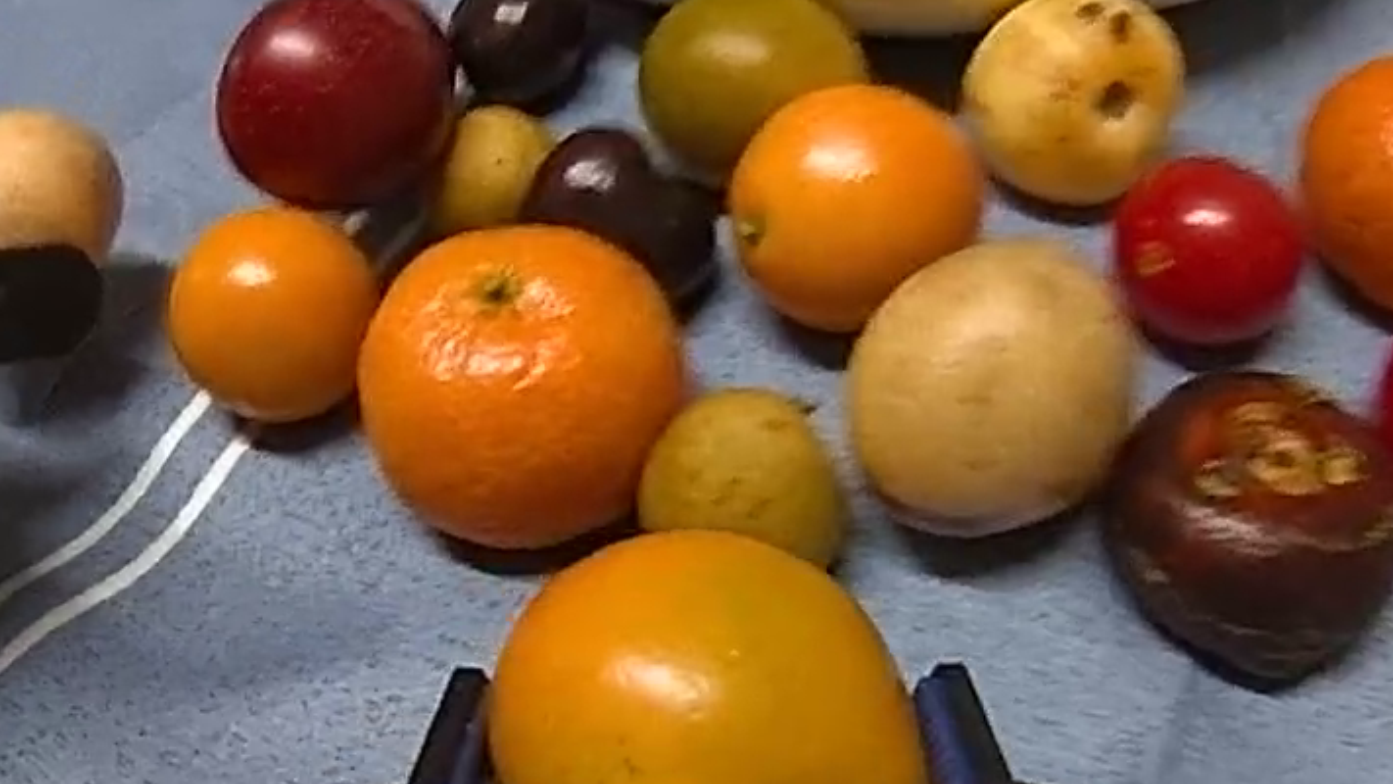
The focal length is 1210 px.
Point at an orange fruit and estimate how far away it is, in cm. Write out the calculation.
Pixel: (520, 359)
Edges: (442, 532), (590, 236)
Apparent span = √((590 - 442)² + (532 - 236)²) = 331 px
True span ≈ 4.4 cm
Distance = focal length × true span / apparent span = 1210 × 4.4 / 331 = 16.1 cm
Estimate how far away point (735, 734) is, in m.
0.096
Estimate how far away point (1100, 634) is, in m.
0.149
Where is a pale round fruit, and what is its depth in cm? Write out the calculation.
Pixel: (988, 394)
Edges: (855, 459), (1126, 323)
Apparent span = √((1126 - 855)² + (459 - 323)²) = 303 px
True span ≈ 3.8 cm
Distance = focal length × true span / apparent span = 1210 × 3.8 / 303 = 15.2 cm
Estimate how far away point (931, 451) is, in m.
0.142
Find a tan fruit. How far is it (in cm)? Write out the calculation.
Pixel: (737, 455)
Edges: (654, 449), (840, 487)
Apparent span = √((840 - 654)² + (487 - 449)²) = 190 px
True span ≈ 2.4 cm
Distance = focal length × true span / apparent span = 1210 × 2.4 / 190 = 15.3 cm
